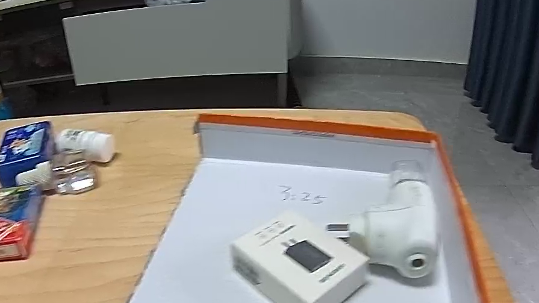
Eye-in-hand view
Question: Give your best guess for how wide the white charger box near (291, 260) is.
A. 6 inches B. 3 inches
Answer: B.

Question: How far away does the white charger box near (291, 260) sit from the point where this was shot?
A. 6 inches B. 11 inches
Answer: B.

